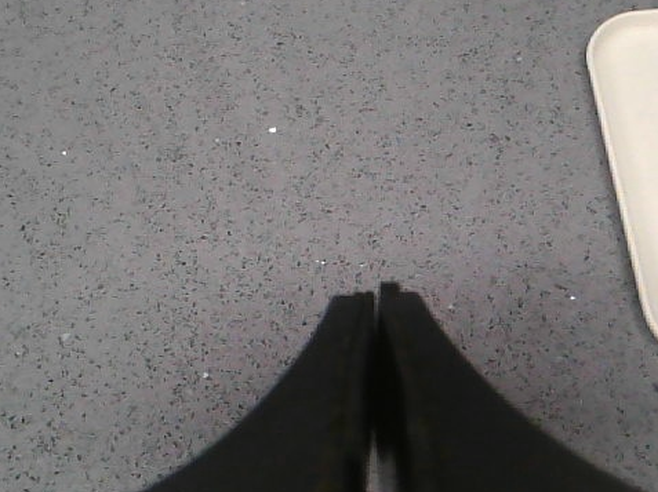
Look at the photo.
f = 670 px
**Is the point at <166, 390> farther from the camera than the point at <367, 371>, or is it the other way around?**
point at <166, 390>

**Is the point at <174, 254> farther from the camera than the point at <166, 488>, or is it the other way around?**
point at <174, 254>

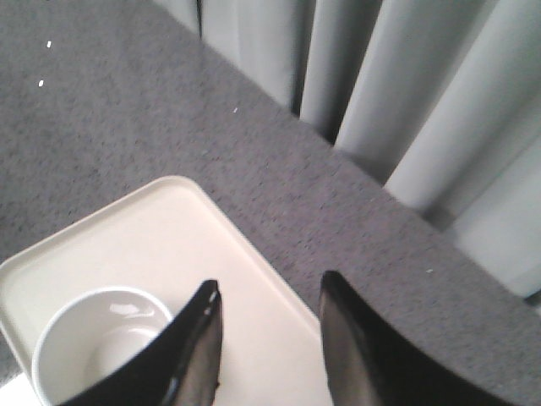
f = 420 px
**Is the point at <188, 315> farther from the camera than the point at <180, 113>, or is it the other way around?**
point at <180, 113>

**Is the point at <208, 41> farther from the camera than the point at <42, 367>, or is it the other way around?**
point at <208, 41>

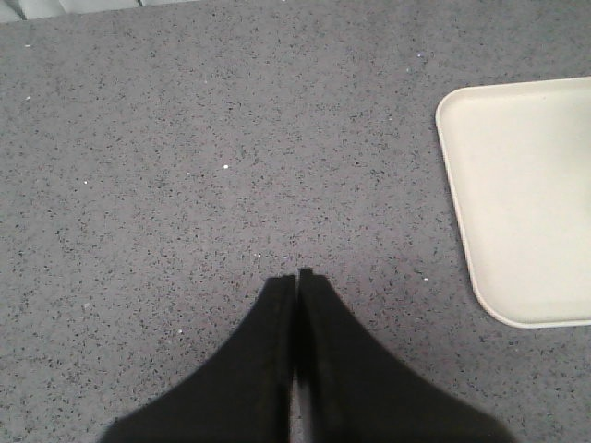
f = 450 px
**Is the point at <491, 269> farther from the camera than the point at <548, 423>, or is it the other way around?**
point at <491, 269>

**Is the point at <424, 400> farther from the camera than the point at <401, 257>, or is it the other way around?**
point at <401, 257>

